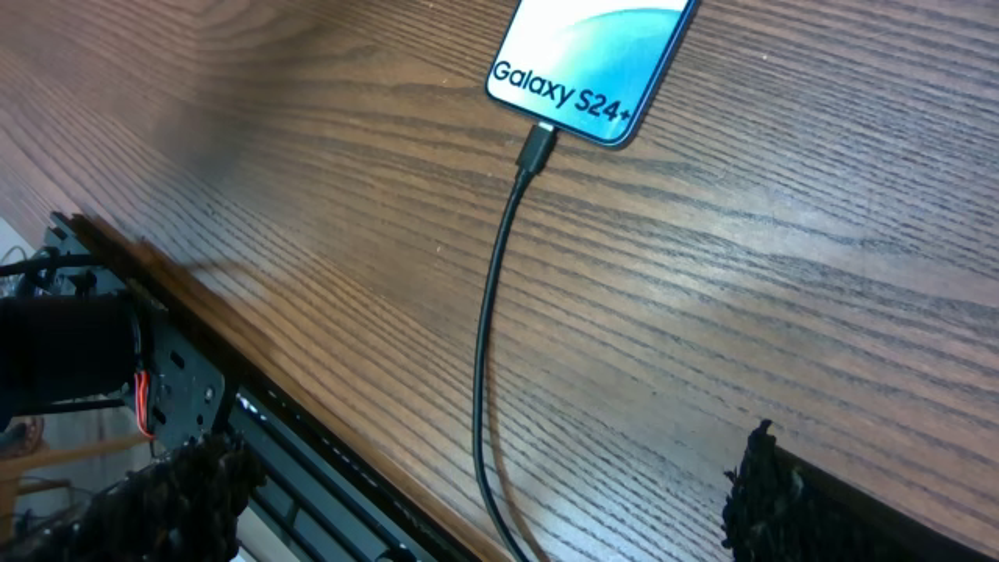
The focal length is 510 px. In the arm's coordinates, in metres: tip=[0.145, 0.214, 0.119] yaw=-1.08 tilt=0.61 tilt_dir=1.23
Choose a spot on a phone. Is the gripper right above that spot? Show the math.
Phone: pixel (587, 49)
Spot straight below the gripper: (628, 364)
Error right in the image ~ -0.016 m
Error up in the image ~ 0.134 m
Image right, in the arm's axes = (cos(yaw), sin(yaw)) = (cos(-1.08), sin(-1.08)) = (0.471, -0.882)
Image up, in the arm's axes = (-sin(yaw), cos(yaw)) = (0.882, 0.471)
Move = error right * image right + error up * image up = -0.016 * (0.471, -0.882) + 0.134 * (0.882, 0.471) = (0.111, 0.077) m
New position = tip + move = (0.145, 0.214) + (0.111, 0.077) = (0.256, 0.291) m
Length of the move = sqrt(0.111**2 + 0.077**2) = 0.135 m
Lined up (within 0.02 m)? 0.135 >= 0.02, so no
